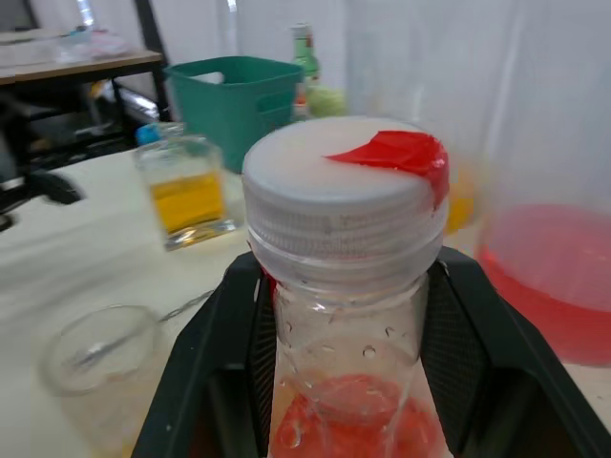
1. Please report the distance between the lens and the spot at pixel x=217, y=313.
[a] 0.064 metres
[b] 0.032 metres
a
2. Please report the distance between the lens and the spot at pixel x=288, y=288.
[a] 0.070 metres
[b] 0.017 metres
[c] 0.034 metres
a
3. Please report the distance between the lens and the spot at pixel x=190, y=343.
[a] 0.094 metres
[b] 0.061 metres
b
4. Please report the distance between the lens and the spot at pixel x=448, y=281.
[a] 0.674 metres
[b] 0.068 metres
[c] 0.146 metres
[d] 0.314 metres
b
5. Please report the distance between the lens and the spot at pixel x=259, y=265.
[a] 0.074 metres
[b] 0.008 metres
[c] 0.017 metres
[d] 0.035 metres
a
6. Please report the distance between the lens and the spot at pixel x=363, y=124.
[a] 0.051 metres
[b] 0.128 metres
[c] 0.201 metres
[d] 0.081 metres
d
